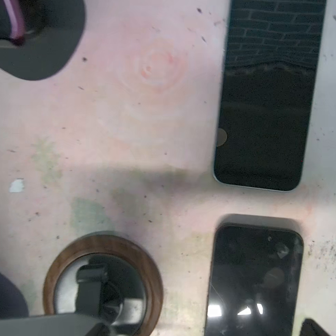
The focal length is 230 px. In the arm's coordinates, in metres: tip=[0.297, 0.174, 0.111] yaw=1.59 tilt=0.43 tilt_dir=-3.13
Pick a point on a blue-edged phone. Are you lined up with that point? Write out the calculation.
Blue-edged phone: pixel (269, 87)
Spot straight below the gripper: (199, 260)
Gap right in the picture ≈ 0.054 m
Gap up in the picture ≈ 0.127 m
Picture right, in the arm's axes = (cos(yaw), sin(yaw)) = (cos(1.59), sin(1.59)) = (-0.019, 1.000)
Picture up, in the arm's axes = (-sin(yaw), cos(yaw)) = (-1.000, -0.019)
Move = gap right × picture right + gap up × picture up = 0.054 × (-0.019, 1.000) + 0.127 × (-1.000, -0.019) = (-0.128, 0.052) m
Target = tip + move = (0.297, 0.174) + (-0.128, 0.052) = (0.169, 0.226) m
Distance to move = √((-0.128)² + 0.052²) = 0.138 m
Lined up (within 0.02 m)? 0.138 ≥ 0.02, so no
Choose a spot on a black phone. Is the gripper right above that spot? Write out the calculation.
Black phone: pixel (254, 306)
Spot straight below the gripper: (199, 260)
Gap right in the picture ≈ 0.044 m
Gap up in the picture ≈ -0.034 m
Picture right, in the arm's axes = (cos(yaw), sin(yaw)) = (cos(1.59), sin(1.59)) = (-0.019, 1.000)
Picture up, in the arm's axes = (-sin(yaw), cos(yaw)) = (-1.000, -0.019)
Move = gap right × picture right + gap up × picture up = 0.044 × (-0.019, 1.000) + (-0.034) × (-1.000, -0.019) = (0.033, 0.045) m
Target = tip + move = (0.297, 0.174) + (0.033, 0.045) = (0.330, 0.219) m
Distance to move = √(0.033² + 0.045²) = 0.056 m
Lined up (within 0.02 m)? 0.056 ≥ 0.02, so no
